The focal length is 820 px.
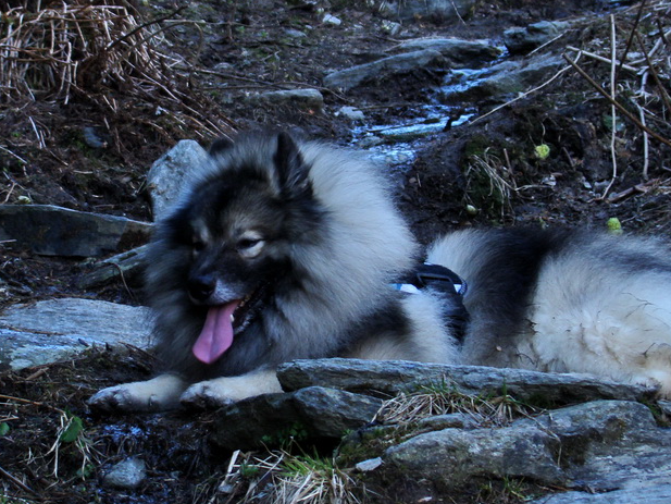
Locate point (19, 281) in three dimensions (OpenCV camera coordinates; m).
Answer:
(-2.11, 0.20, 5.42)

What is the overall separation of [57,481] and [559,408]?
2.02 meters

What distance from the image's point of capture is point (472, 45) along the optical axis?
10.2 meters

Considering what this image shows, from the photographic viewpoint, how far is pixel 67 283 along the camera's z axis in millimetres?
5619

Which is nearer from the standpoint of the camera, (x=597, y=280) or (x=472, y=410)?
(x=472, y=410)

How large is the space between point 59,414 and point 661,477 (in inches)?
99.6

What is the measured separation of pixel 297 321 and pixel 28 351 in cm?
142

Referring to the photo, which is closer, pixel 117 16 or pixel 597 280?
pixel 597 280

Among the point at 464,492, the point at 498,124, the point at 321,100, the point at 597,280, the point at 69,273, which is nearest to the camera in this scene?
the point at 464,492

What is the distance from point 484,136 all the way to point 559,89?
1310mm

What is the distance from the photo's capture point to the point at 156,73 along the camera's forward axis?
780 cm

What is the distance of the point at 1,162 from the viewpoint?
21.2 feet

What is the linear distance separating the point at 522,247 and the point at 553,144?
3.13m

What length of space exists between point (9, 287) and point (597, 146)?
4894 mm

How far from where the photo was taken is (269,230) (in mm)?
3843

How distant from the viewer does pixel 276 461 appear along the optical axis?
122 inches

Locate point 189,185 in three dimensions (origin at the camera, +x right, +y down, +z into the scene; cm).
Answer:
(-77, -35, 429)

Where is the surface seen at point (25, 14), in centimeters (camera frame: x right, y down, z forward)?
(-284, -217, 744)

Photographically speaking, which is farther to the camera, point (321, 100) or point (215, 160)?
point (321, 100)

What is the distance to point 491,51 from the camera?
1018 centimetres

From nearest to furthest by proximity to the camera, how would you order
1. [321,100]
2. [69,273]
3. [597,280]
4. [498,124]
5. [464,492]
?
[464,492], [597,280], [69,273], [498,124], [321,100]

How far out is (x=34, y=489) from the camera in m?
3.23

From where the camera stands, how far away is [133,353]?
4.63 metres
